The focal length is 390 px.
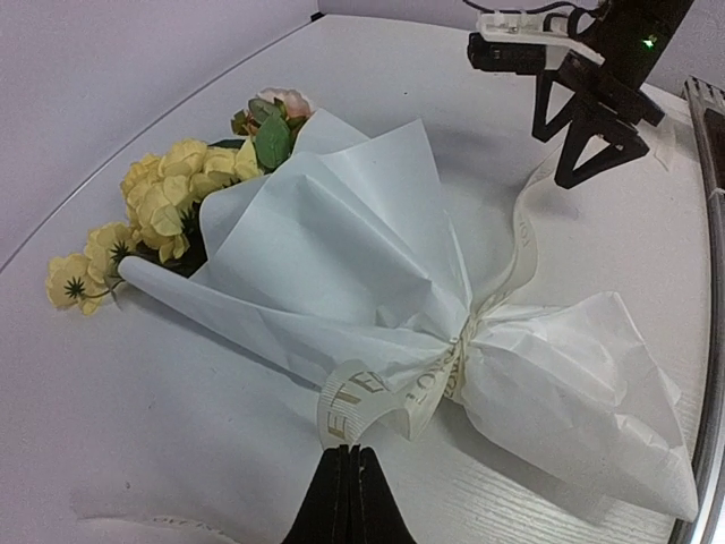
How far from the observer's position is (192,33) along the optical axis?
20.17 inches

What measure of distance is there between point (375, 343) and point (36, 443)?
304 mm

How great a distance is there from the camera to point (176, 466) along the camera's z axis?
0.712 feet

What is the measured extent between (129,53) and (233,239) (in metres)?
0.463

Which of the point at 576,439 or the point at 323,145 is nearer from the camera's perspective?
the point at 576,439

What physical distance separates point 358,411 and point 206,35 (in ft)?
2.156

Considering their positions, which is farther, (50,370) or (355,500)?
(50,370)

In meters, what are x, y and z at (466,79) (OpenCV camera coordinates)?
(0.151, -0.247, 0.460)

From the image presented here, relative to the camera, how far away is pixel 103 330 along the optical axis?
290 mm

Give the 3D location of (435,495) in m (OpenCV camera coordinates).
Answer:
(0.048, 0.134, 0.194)

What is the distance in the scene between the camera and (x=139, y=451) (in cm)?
22.4

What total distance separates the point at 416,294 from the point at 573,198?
220mm

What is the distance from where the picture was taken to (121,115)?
1.552ft

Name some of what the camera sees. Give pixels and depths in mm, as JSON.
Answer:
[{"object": "narrow cream-white fabric ribbon", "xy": [351, 402], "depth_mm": 104}]

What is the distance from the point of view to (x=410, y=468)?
0.675 ft

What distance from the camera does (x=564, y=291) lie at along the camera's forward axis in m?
0.261

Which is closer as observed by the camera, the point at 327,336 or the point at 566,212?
the point at 327,336

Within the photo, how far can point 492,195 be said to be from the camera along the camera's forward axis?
32.7cm
